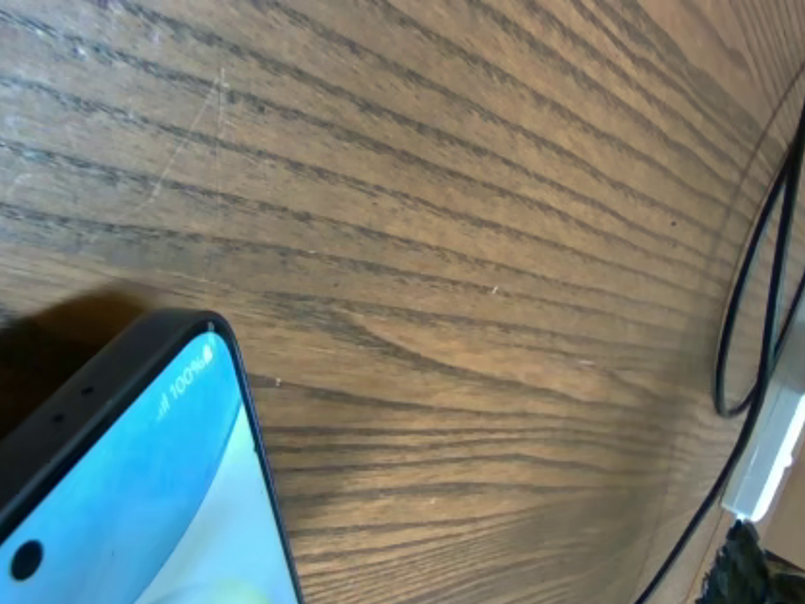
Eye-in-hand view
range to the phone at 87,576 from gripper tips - 5 cm
